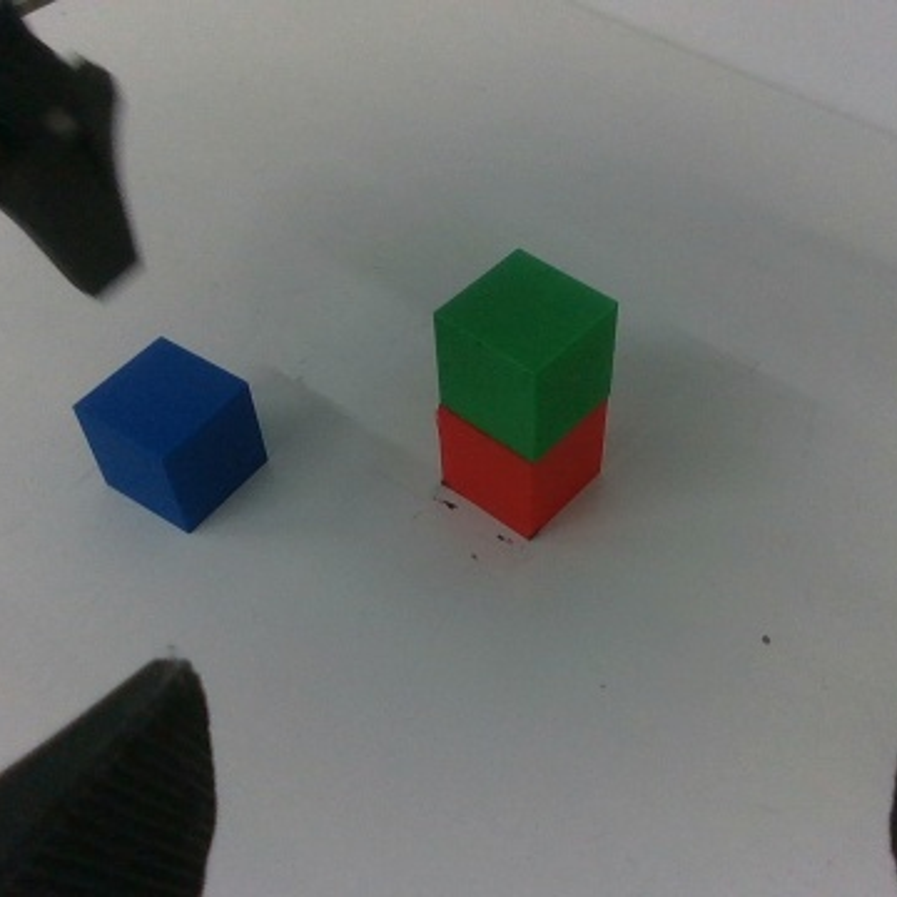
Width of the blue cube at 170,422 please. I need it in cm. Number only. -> 6.8
